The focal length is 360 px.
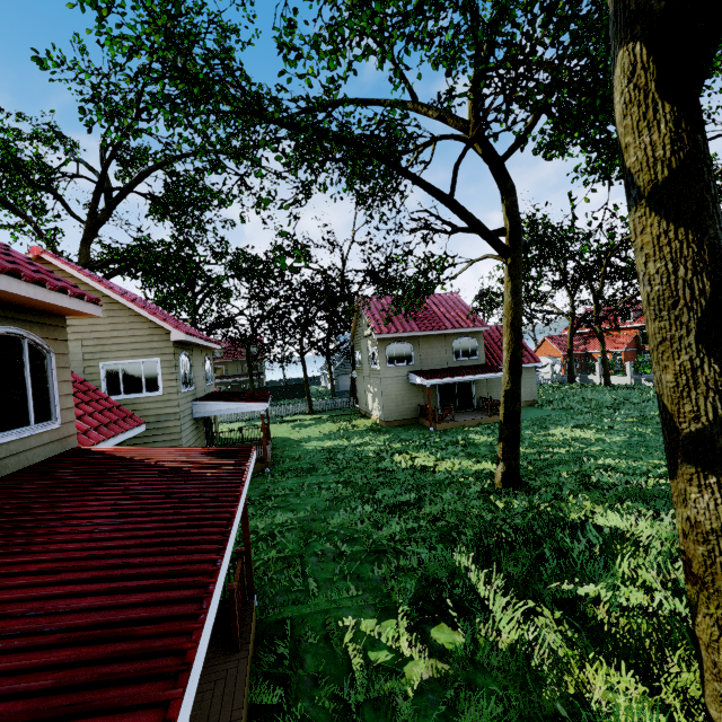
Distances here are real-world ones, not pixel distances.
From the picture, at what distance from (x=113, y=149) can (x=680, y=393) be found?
3371 centimetres

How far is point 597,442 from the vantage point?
54.2 feet

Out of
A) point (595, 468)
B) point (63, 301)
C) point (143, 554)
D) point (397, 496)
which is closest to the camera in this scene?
point (143, 554)

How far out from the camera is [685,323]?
3.76 metres

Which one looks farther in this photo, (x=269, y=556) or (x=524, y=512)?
(x=524, y=512)

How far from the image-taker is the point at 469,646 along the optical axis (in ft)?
19.2

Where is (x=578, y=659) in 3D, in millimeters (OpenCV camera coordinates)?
(3156, 4336, 5246)

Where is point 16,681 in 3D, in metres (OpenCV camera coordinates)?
(-1.82, 1.70, 1.91)

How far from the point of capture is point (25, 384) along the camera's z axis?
565 cm

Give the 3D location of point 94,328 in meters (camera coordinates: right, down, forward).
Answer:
(-9.69, -1.17, 13.12)

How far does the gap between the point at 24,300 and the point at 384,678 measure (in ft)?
25.1

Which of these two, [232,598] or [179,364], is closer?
[232,598]

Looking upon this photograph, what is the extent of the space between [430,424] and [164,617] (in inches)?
818

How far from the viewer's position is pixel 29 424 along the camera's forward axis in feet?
18.6

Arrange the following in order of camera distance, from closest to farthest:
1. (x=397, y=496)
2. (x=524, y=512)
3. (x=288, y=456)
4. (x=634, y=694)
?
(x=634, y=694), (x=524, y=512), (x=397, y=496), (x=288, y=456)

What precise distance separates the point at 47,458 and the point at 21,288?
112 inches

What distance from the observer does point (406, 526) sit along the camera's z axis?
10.2 metres

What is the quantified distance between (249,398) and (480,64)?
49.7ft

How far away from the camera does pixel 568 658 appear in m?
5.28

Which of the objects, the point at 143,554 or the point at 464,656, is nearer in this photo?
the point at 143,554

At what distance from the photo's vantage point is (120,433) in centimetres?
1005

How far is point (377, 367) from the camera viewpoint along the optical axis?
25219 mm

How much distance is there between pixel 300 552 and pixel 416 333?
17.8m
